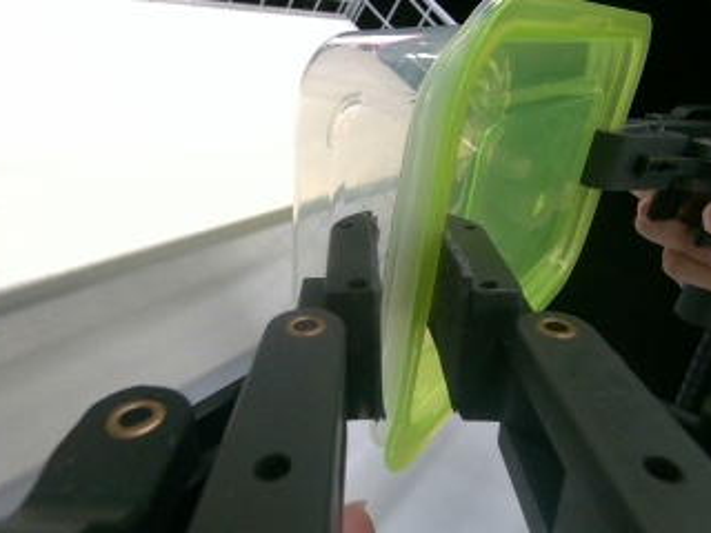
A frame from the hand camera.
Q: Say whether the green lid at (505,156) is located less than 120 millimetres from the camera that shot this. (yes/no)
A: No
Q: I want the one farther from the camera, the point at (563,149) or the point at (449,454).
A: The point at (449,454)
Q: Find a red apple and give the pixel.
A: I'd need a view that shows the red apple, and this one doesn't.
Q: How far back from the lens is the point at (569,145)?
A: 187 millimetres
